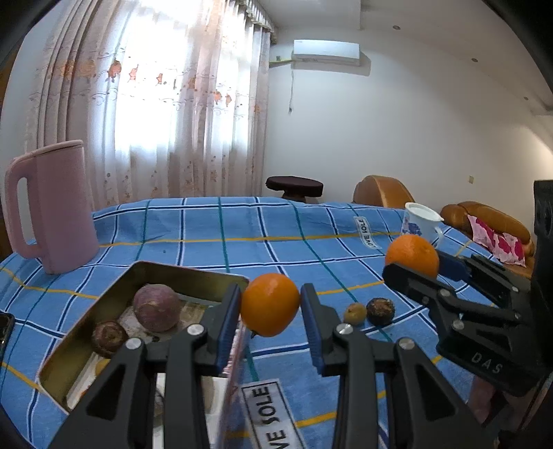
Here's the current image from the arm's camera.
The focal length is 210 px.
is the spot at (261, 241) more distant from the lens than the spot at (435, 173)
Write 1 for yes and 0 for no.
0
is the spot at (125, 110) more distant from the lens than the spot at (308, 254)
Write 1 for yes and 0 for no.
1
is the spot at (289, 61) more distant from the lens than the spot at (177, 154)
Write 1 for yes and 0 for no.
1
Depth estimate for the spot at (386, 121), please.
~1.98 meters
